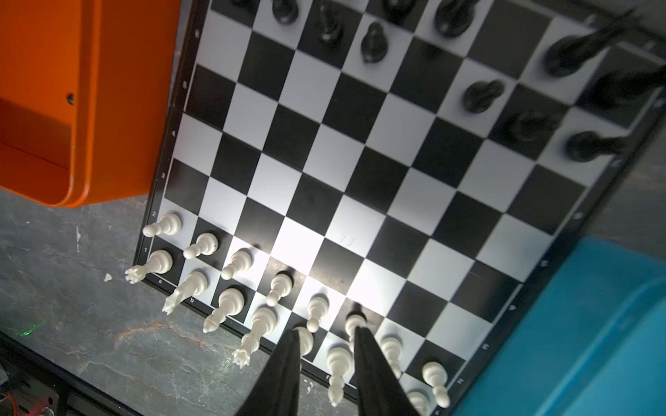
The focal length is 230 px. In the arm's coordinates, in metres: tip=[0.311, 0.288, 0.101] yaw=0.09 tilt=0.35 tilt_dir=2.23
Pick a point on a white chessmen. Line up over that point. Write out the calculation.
White chessmen: pixel (195, 283)
Going straight down, the gripper lands at: (342, 263)
Gap right in the image ≈ -0.113 m
Gap up in the image ≈ -0.021 m
Image right, in the arm's axes = (cos(yaw), sin(yaw)) = (cos(0.09), sin(0.09)) = (0.996, 0.090)
Image up, in the arm's axes = (-sin(yaw), cos(yaw)) = (-0.090, 0.996)
Move = gap right × image right + gap up × image up = -0.113 × (0.996, 0.090) + (-0.021) × (-0.090, 0.996) = (-0.111, -0.031) m
New position = tip + move = (0.311, 0.288) + (-0.111, -0.031) = (0.200, 0.257) m
Length of the move = √((-0.111)² + (-0.031)²) = 0.115 m
Lined up already (within 0.02 m)? 0.115 ≥ 0.02, so no
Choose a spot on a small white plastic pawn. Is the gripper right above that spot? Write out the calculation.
Small white plastic pawn: pixel (204, 247)
Going straight down, the gripper lands at: (342, 263)
Gap right in the image ≈ -0.102 m
Gap up in the image ≈ 0.008 m
Image right, in the arm's axes = (cos(yaw), sin(yaw)) = (cos(0.09), sin(0.09)) = (0.996, 0.090)
Image up, in the arm's axes = (-sin(yaw), cos(yaw)) = (-0.090, 0.996)
Move = gap right × image right + gap up × image up = -0.102 × (0.996, 0.090) + 0.008 × (-0.090, 0.996) = (-0.102, -0.001) m
New position = tip + move = (0.311, 0.288) + (-0.102, -0.001) = (0.209, 0.287) m
Length of the move = √((-0.102)² + (-0.001)²) = 0.102 m
Lined up (within 0.02 m)? 0.102 ≥ 0.02, so no
